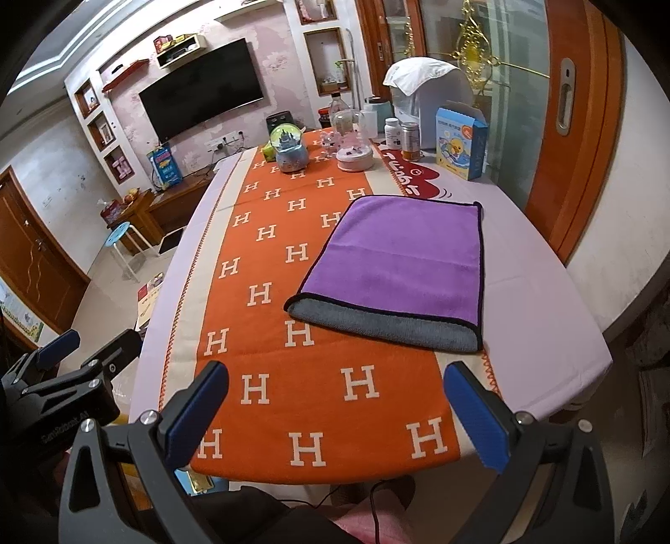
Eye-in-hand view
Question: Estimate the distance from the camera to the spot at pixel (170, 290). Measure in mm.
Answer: 513 mm

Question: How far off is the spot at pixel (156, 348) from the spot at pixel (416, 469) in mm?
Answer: 504 mm

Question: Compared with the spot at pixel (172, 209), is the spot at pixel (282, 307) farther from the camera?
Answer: no

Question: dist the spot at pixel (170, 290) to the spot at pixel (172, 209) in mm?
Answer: 2096 mm

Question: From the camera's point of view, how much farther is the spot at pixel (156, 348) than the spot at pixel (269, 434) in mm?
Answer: 120 mm

